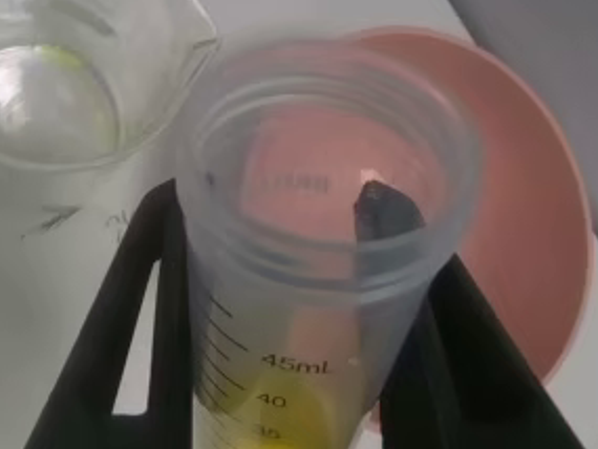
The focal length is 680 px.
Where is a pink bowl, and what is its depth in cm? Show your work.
Location: (527, 246)
Edges: (429, 30), (576, 325)
Apparent size = √((576 - 429)² + (325 - 30)²) = 330 px
True size ≈ 12.8 cm
Depth = focal length · true size / apparent size = 680 · 12.8 / 330 = 26.4 cm
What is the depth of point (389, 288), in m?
0.085
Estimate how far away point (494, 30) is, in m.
0.338
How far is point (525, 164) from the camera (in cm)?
28.0
